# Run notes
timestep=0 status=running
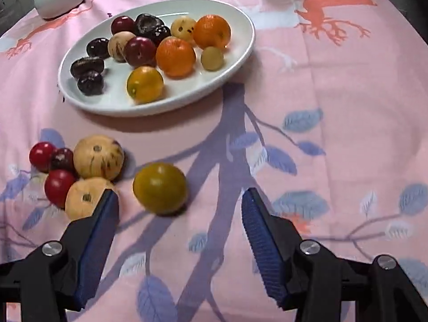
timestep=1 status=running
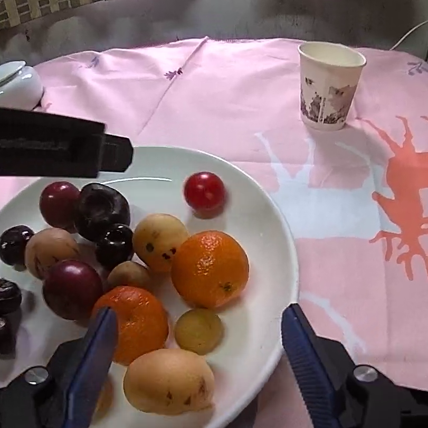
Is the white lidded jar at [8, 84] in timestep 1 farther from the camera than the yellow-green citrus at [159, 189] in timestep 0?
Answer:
Yes.
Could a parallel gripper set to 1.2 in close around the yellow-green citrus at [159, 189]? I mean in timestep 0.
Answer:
No.
